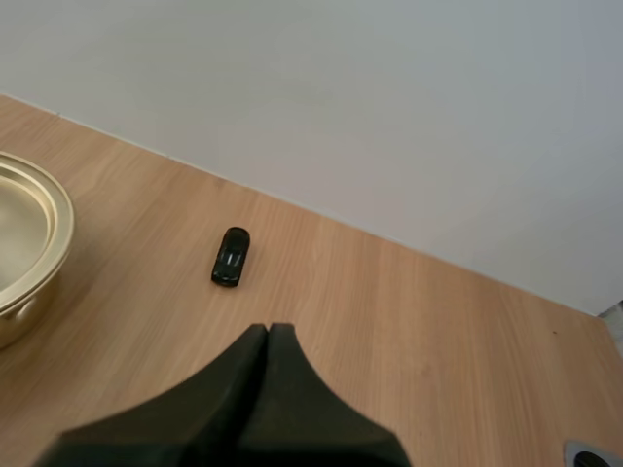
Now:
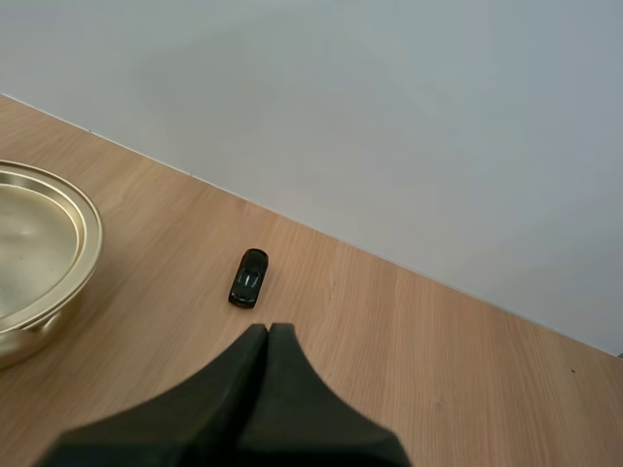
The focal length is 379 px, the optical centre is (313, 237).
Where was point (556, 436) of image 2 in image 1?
[538, 394]
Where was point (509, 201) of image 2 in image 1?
[489, 168]
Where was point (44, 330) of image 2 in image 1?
[18, 317]
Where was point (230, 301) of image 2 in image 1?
[213, 280]
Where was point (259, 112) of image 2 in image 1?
[232, 86]
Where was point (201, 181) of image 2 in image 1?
[179, 161]
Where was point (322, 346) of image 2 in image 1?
[308, 321]
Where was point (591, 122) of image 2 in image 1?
[567, 82]
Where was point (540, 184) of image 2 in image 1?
[519, 149]
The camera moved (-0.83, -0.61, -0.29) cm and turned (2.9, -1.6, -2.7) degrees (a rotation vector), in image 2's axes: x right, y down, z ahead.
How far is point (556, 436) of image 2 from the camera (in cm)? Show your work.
Same point in image 1: (538, 394)
Lens distortion: small
Corrected for the turn = (538, 394) rotated by (-2.9, 1.6, 2.7) degrees = (550, 431)
Parallax in x = 550 - 556 = -6 px, too small to triangulate
Depth ~ 38.3 cm
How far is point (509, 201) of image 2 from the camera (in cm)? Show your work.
Same point in image 1: (489, 168)
Lens distortion: small
Corrected for the turn = (489, 168) rotated by (-2.9, 1.6, 2.7) degrees = (503, 195)
Parallax in x = 503 - 509 = -6 px, too small to triangulate
Depth ~ 39.5 cm
